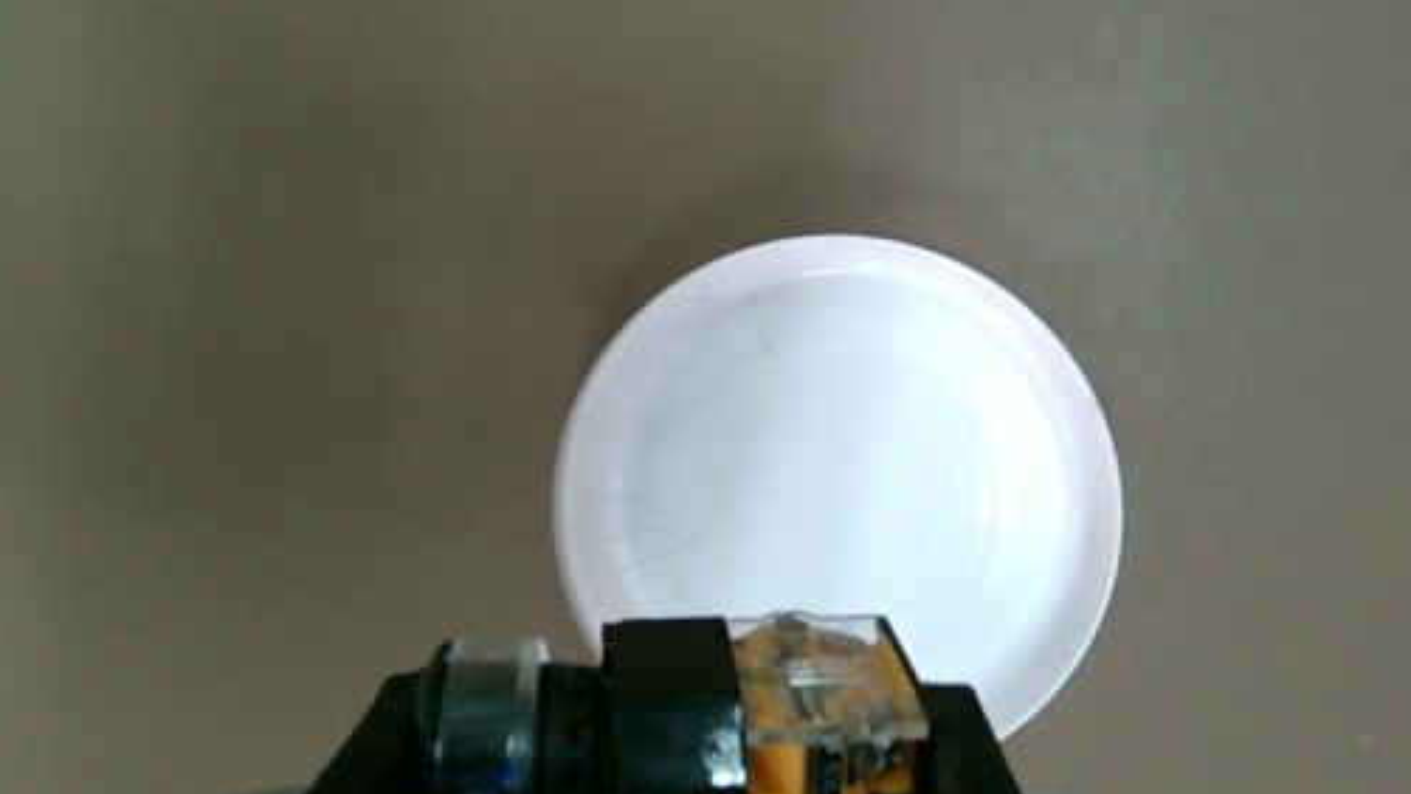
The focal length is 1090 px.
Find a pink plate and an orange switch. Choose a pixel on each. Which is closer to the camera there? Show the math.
Pink plate: at (837, 480), depth ≈ 37.1 cm
Orange switch: at (787, 775), depth ≈ 13.1 cm
Depths: 13.1 < 37.1
Answer: orange switch
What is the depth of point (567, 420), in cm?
38.2
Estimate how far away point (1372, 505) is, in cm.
35.7
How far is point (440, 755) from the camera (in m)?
0.134
